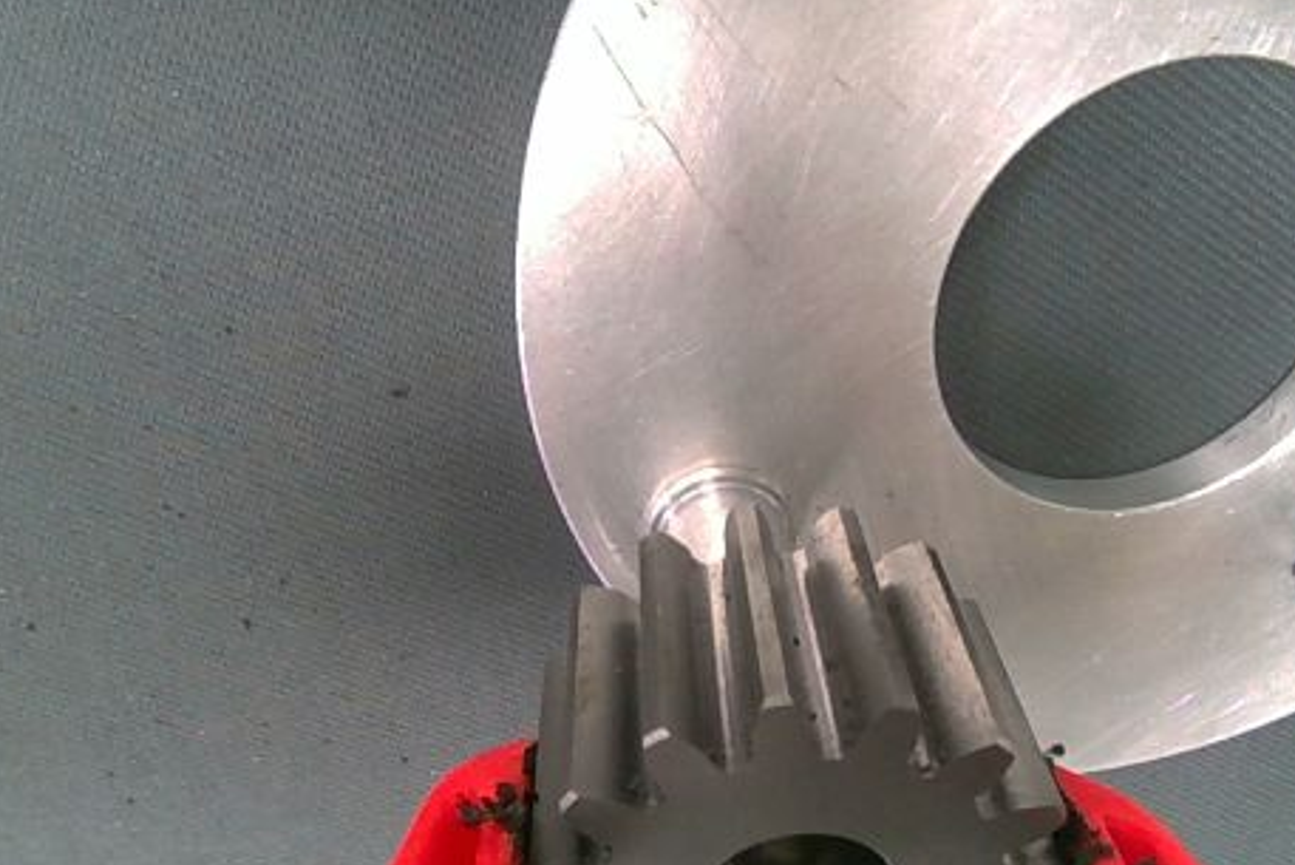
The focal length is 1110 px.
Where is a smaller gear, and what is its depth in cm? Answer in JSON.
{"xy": [783, 829], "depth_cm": 8.1}
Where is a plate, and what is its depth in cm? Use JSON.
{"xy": [800, 202], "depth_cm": 11.1}
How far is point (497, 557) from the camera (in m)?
0.137
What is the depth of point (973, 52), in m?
0.105
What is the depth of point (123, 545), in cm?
13.1
